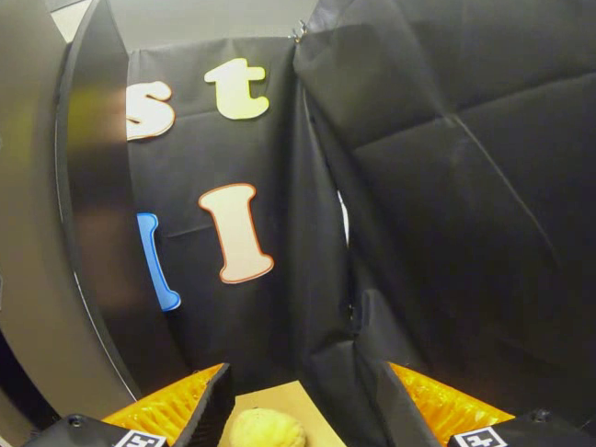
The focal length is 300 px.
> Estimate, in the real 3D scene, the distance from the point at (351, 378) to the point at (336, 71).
25 centimeters.
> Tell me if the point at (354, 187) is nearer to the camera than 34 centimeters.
Yes.
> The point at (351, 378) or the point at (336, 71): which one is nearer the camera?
The point at (336, 71).
